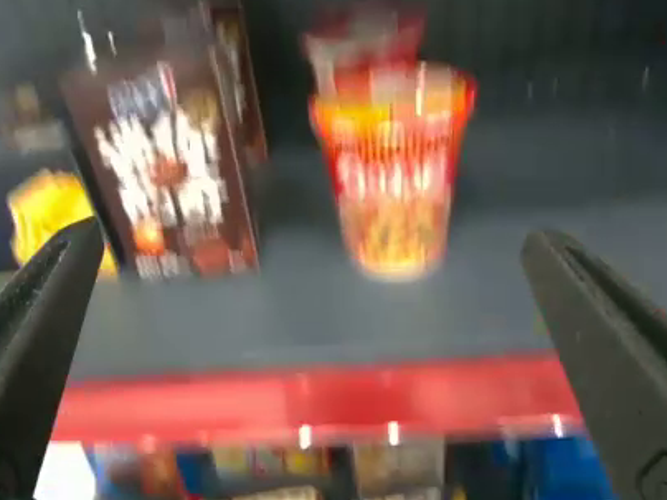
Q1. Work out how far the surface at (293,103) is from the camera's viewpoint. (in cm)
A1. 53.5 cm

Q2. What distance separates the surface at (652,391) from the camera in cm?
A2. 8.9 cm

Q3. The surface at (15,248) — depth in cm?
A3. 37.2 cm

Q4. Depth estimate for the surface at (53,360), please. (in cm)
A4. 9.2 cm

